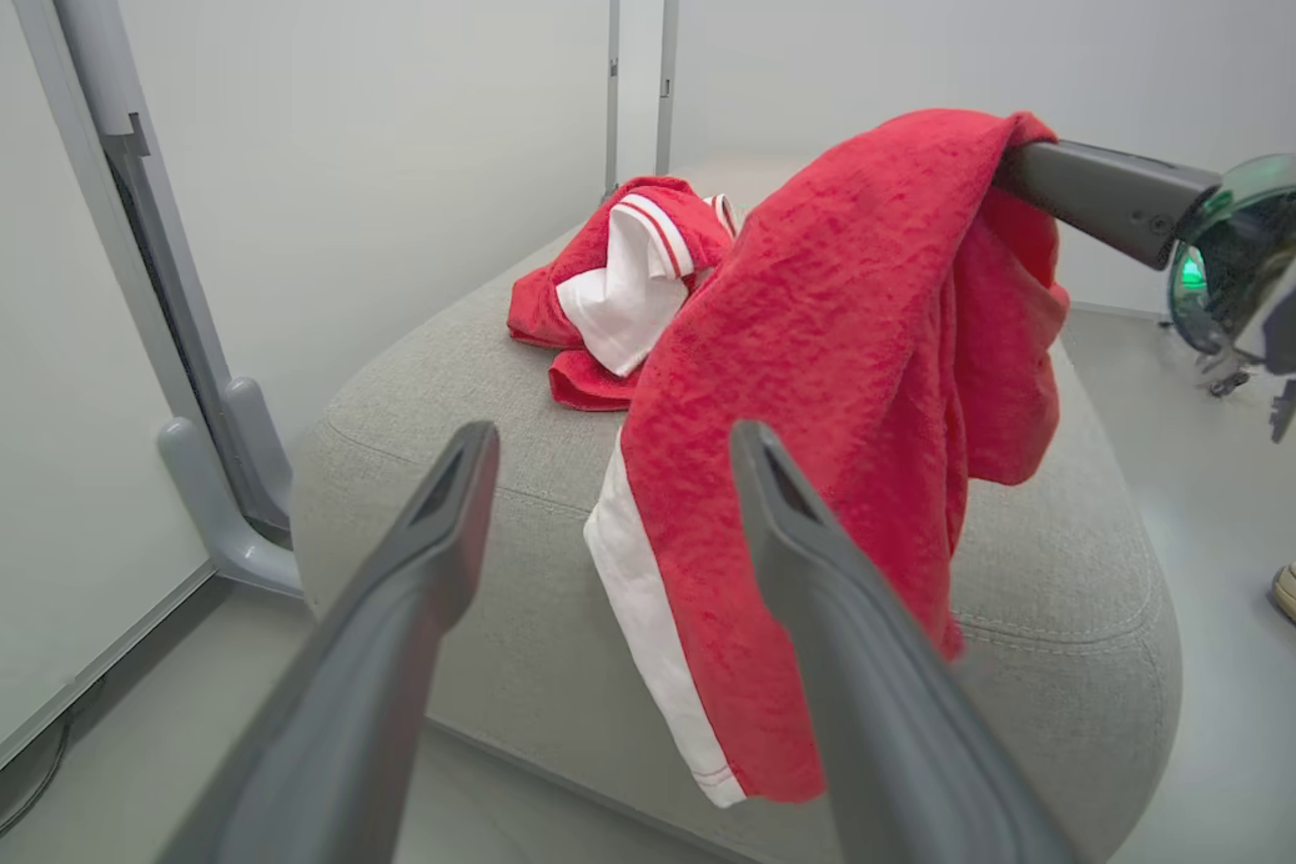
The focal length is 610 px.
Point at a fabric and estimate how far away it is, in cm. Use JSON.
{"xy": [864, 335], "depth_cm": 18.8}
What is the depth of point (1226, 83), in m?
0.951
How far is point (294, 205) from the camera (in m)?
0.651
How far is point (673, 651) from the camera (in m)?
0.243
